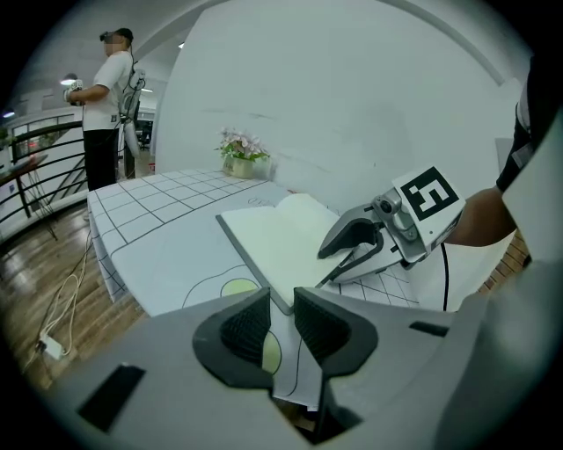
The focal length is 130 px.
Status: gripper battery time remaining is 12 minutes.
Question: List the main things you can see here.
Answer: There is an open book, a table, a pot of flowers, two grippers, a person standing by a railing and a cable on the floor.

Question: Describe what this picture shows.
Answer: A wide-angle view from a gripper shows an open blank book on a table, with a second gripper reaching over it and a person standing in the background.

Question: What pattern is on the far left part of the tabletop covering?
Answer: It has a grid of dark lines on a white background.

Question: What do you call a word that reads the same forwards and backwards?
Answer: A palindrome

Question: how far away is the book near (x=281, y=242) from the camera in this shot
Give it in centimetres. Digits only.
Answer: 24.0

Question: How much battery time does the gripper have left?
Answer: The gripper has 12 minutes of battery time left.

